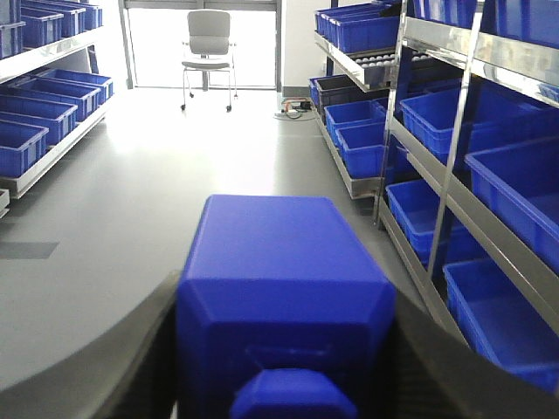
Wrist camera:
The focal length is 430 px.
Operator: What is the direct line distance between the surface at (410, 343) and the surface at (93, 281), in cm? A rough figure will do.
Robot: It comes to 185 cm.
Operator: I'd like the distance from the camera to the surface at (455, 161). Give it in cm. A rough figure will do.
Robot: Its depth is about 131 cm.
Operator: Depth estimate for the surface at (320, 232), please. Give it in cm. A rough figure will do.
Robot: That's 11 cm.
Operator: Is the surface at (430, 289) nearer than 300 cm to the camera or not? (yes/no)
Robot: Yes.
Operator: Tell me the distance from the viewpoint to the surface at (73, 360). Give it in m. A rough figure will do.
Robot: Around 0.08 m.
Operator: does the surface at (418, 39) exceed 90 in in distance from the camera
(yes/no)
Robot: No.
